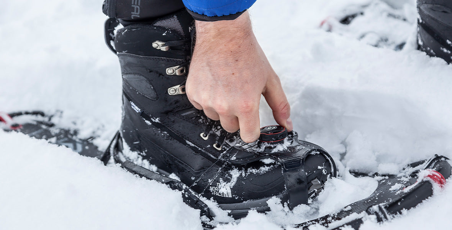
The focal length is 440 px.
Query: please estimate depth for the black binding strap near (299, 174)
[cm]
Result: 56.5 centimeters.
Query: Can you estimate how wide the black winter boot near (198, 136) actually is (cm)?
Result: Around 10.8 centimeters across.
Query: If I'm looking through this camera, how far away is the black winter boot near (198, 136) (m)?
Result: That's 0.620 meters.
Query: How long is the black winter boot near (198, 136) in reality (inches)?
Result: 14.1 inches, roughly.
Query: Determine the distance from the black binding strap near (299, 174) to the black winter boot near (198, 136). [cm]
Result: Looks like 15.1 centimeters.
